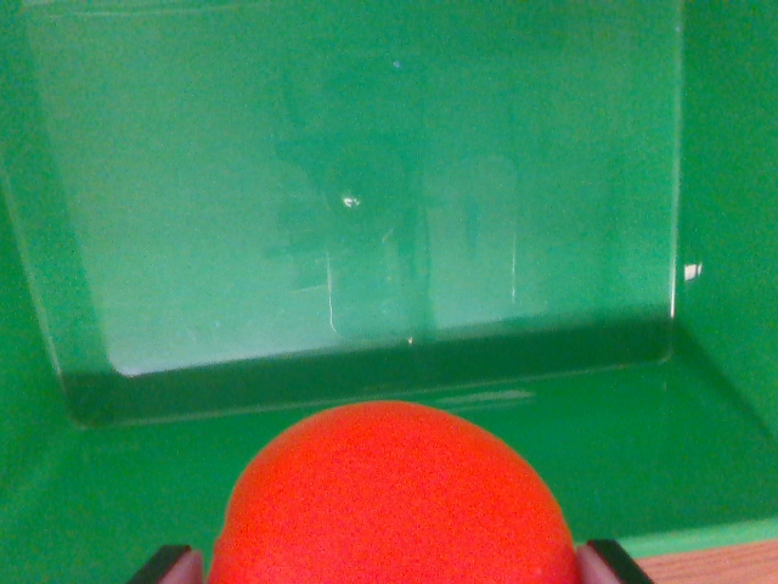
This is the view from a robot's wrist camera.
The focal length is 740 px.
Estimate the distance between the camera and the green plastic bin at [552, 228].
Estimated at 39.6 cm.

